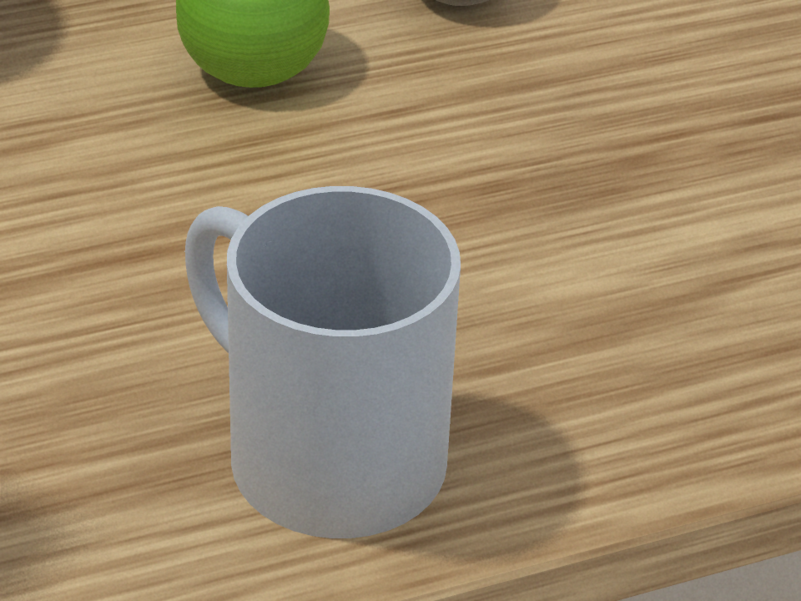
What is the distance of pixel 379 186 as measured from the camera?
0.892m

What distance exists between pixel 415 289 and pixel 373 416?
6.2cm

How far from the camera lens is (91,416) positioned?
0.788m

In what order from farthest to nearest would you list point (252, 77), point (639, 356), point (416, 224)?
point (252, 77)
point (639, 356)
point (416, 224)

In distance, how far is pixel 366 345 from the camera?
692 millimetres

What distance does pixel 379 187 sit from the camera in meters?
0.892

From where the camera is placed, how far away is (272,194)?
2.908 feet

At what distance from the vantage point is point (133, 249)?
0.858 m

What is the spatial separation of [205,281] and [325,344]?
3.97 inches

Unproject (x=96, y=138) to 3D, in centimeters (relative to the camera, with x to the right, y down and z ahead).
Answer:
(-12.4, -6.6, 91.0)

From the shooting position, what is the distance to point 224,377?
2.642 ft

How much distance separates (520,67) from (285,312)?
0.769ft

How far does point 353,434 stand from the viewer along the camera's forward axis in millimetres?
716

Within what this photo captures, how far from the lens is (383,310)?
773 mm

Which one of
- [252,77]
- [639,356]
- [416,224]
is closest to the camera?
[416,224]

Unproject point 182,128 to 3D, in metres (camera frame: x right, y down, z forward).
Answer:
(-0.090, -0.071, 0.917)

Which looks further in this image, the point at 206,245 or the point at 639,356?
the point at 639,356

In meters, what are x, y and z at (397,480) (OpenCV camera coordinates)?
(-0.001, 0.060, 0.737)

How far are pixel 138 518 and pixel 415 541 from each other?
0.309 ft

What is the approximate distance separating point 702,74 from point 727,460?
234 mm

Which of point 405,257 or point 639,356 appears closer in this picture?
point 405,257

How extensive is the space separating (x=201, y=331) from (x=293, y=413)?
119mm
